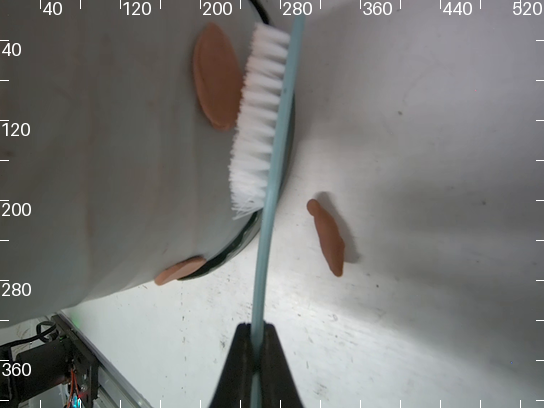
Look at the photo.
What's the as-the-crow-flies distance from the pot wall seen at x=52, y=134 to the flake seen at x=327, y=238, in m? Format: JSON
{"value_m": 0.124}
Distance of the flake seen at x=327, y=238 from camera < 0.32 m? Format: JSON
{"value": true}
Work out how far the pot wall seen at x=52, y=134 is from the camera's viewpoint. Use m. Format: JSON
{"value_m": 0.051}
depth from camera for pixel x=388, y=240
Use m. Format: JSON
{"value_m": 0.130}
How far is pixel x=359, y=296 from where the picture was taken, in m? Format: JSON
{"value_m": 0.137}
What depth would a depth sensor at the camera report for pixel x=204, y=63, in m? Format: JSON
{"value_m": 0.081}
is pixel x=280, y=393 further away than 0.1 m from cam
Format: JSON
{"value": false}
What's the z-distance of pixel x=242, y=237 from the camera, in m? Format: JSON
{"value_m": 0.145}
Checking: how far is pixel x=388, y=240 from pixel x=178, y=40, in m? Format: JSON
{"value_m": 0.124}
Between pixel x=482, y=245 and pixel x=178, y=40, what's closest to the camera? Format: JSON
{"value": "pixel x=178, y=40"}
